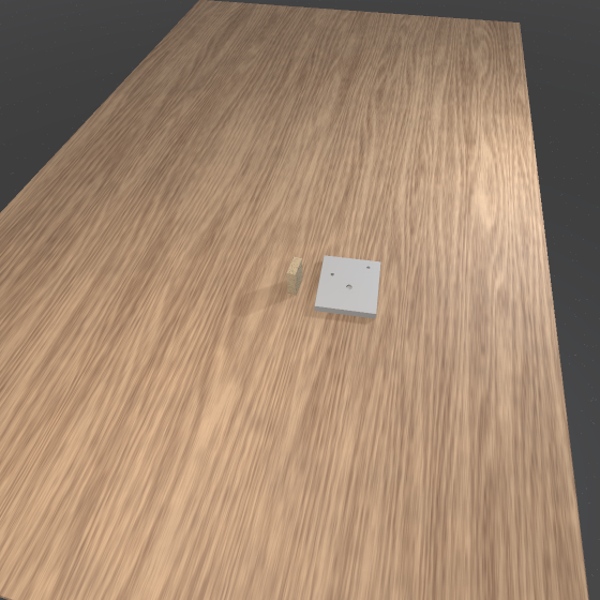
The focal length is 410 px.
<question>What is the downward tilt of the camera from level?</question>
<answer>55 degrees</answer>
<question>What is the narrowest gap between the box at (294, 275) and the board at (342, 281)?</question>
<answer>3.1 centimetres</answer>
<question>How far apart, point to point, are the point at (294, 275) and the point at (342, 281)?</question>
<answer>9.5 centimetres</answer>
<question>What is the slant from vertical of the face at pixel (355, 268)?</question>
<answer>90 degrees</answer>
